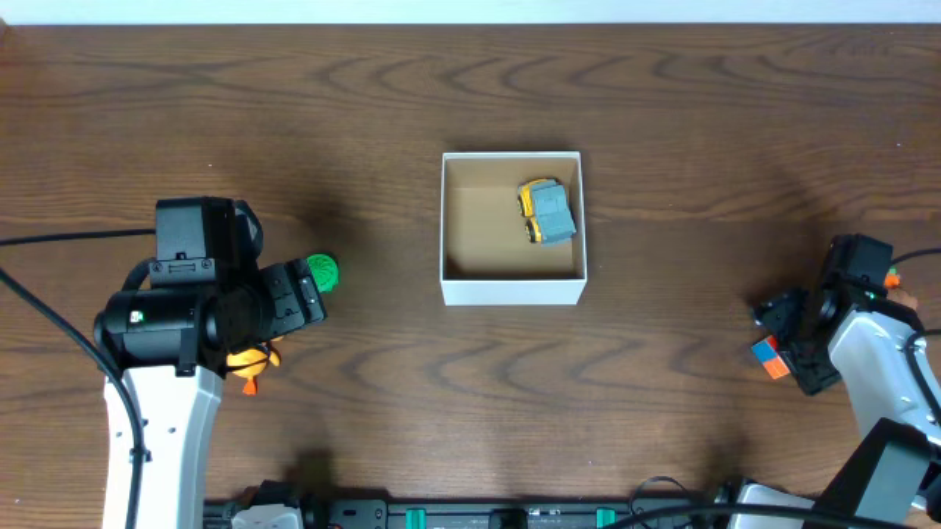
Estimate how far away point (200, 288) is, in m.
0.471
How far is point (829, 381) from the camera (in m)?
0.773
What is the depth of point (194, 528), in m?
0.436
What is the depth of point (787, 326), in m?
0.790
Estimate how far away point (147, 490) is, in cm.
41.1
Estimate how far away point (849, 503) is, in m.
0.444
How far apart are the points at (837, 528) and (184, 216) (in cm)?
51.2
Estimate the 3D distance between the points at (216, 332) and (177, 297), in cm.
3.6
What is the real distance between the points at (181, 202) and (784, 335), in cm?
66.7
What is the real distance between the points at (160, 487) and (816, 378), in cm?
69.4
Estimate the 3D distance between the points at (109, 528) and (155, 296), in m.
0.150
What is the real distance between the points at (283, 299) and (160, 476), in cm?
23.9
